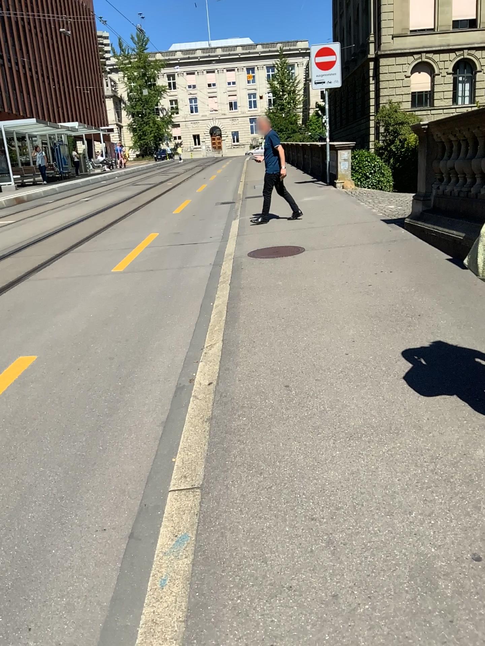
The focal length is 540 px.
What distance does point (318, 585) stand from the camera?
1.74 metres

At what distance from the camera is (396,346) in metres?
3.58

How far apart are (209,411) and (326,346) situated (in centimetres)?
108

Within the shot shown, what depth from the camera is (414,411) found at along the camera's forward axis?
2711 mm

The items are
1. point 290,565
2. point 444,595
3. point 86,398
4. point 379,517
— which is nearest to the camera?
point 444,595

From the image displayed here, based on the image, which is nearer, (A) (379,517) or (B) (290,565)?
(B) (290,565)

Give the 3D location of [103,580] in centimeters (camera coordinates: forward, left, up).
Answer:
(197, 51, -95)

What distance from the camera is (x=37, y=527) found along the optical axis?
230 cm

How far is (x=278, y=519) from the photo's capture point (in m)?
2.06

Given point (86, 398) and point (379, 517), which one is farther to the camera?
point (86, 398)

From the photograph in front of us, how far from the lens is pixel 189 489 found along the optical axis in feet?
7.62

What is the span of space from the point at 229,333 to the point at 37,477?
1798 mm

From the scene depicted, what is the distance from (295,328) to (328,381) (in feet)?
3.03

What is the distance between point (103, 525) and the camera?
89.2 inches

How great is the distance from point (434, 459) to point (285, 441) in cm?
67

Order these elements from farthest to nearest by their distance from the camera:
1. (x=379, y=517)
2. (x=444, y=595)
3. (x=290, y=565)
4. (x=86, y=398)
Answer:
(x=86, y=398), (x=379, y=517), (x=290, y=565), (x=444, y=595)

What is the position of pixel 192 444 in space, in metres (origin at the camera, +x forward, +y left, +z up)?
(2.66, 0.25, -0.61)

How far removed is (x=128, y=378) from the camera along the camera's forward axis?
373 centimetres

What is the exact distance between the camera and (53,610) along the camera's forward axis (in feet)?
6.12

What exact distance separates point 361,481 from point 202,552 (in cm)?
71

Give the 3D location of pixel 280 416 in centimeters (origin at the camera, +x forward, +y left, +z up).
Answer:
(281, -19, -50)

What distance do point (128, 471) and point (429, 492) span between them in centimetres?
138
